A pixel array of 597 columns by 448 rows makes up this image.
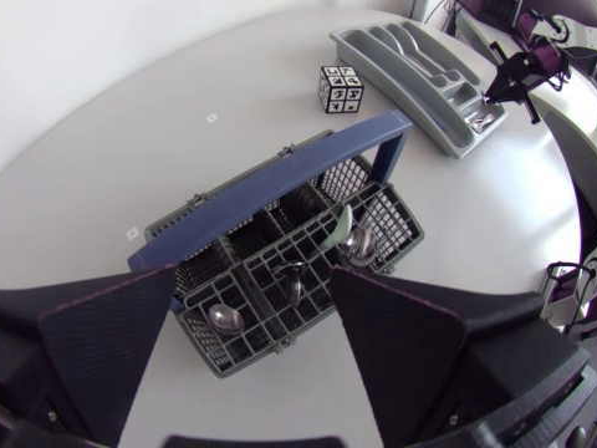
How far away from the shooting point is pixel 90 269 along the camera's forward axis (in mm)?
319

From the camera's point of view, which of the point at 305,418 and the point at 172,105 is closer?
the point at 305,418

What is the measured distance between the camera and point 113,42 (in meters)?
0.407

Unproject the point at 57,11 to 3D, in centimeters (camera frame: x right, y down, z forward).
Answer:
(-42.7, -39.3, 25.8)

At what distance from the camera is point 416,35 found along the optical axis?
569 millimetres

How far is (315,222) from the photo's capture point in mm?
241

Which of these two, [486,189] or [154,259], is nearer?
[154,259]

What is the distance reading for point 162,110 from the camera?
17.52 inches

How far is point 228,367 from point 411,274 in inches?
10.40

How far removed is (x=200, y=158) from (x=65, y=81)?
0.386 meters

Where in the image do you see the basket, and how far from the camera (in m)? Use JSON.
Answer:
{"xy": [277, 171], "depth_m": 0.147}

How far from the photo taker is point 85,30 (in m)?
0.336

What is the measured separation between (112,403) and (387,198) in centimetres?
26.4

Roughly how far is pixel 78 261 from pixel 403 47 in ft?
2.638

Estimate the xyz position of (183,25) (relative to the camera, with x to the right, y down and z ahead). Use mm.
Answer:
(-250, -461, 495)

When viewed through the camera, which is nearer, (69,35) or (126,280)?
(126,280)

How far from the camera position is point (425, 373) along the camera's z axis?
0.056 m

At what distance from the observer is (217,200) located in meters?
0.138
